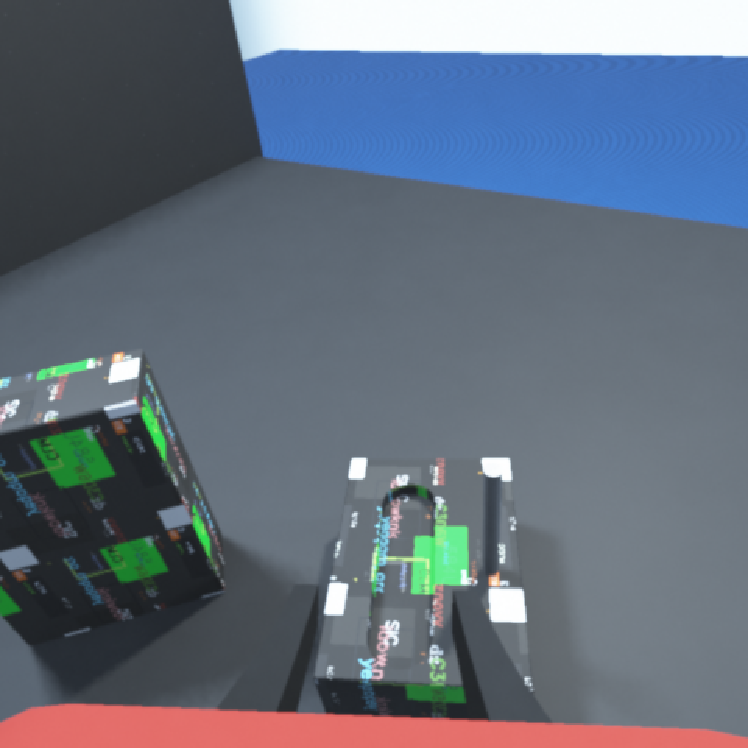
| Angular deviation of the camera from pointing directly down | 52 deg |
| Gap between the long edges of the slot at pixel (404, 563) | 27 mm |
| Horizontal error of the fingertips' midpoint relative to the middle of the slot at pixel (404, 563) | 76 mm |
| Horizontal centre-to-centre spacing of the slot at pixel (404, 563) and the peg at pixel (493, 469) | 38 mm |
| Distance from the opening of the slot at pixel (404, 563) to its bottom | 8 mm |
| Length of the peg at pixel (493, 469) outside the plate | 64 mm |
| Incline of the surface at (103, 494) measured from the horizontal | 90 deg |
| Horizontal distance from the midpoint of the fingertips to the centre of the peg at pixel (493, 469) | 81 mm |
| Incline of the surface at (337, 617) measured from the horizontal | 0 deg |
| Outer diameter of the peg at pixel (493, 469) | 7 mm |
